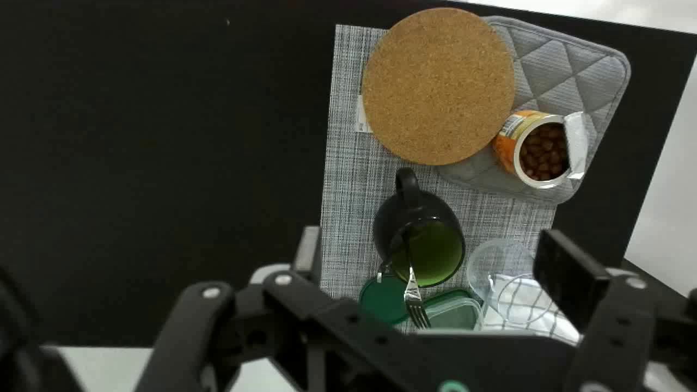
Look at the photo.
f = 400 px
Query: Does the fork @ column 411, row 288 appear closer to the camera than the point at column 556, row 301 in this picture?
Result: No.
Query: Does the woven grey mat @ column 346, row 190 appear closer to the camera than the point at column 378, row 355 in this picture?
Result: No.
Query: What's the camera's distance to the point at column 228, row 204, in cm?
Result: Around 51.4cm.
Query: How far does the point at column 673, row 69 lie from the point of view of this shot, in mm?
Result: Around 498mm.
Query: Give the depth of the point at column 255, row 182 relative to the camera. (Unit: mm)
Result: Around 506mm.
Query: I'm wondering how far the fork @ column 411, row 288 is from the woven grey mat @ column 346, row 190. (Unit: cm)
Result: Around 15.1cm.
